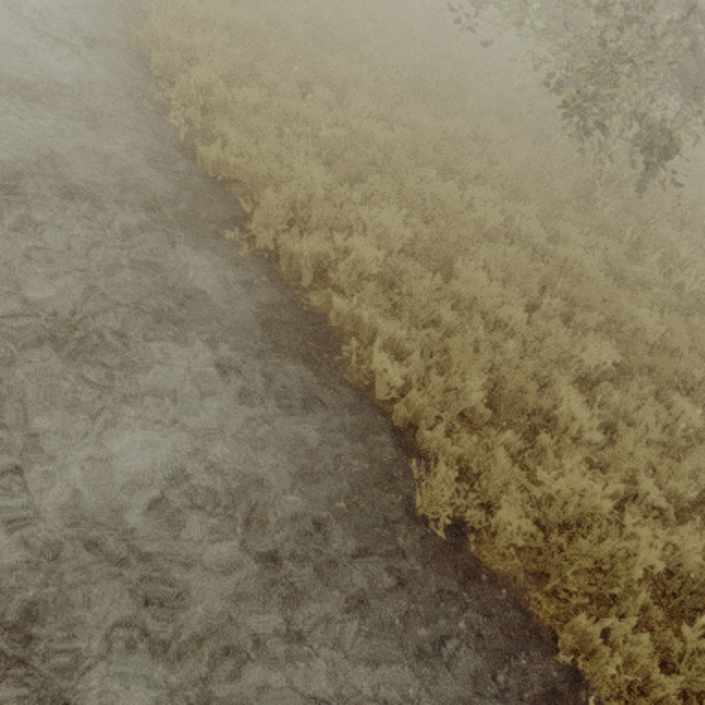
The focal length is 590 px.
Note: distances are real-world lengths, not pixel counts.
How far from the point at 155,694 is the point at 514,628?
2302mm

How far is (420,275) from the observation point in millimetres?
6729

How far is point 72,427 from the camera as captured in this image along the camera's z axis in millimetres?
4395

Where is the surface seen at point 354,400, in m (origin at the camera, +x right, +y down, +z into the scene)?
(0.05, 0.43, 5.32)

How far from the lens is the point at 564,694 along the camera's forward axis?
3.78 metres

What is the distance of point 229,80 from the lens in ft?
30.3

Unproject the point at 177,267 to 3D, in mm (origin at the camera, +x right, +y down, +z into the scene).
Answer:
(-1648, -821, 6032)

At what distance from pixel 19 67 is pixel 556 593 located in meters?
8.79

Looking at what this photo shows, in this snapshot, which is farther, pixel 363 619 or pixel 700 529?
pixel 700 529

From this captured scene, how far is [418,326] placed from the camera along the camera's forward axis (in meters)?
6.44

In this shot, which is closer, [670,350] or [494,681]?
[494,681]

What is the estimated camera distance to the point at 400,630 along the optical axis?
3.88 m

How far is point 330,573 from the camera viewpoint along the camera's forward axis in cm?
406

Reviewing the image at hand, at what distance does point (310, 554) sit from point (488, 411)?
2138 millimetres

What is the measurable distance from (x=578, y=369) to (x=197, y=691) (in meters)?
5.13

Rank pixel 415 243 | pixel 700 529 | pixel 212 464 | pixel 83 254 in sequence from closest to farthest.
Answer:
pixel 212 464 → pixel 700 529 → pixel 83 254 → pixel 415 243

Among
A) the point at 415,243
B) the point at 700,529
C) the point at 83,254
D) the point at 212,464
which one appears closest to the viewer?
the point at 212,464

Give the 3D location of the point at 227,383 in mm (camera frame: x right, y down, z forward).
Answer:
(-997, 261, 5080)

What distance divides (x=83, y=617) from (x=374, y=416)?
8.38 feet

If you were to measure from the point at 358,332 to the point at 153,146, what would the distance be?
377cm

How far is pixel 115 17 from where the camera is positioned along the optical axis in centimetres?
1057

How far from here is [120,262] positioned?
19.2 feet

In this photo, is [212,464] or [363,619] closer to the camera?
[363,619]
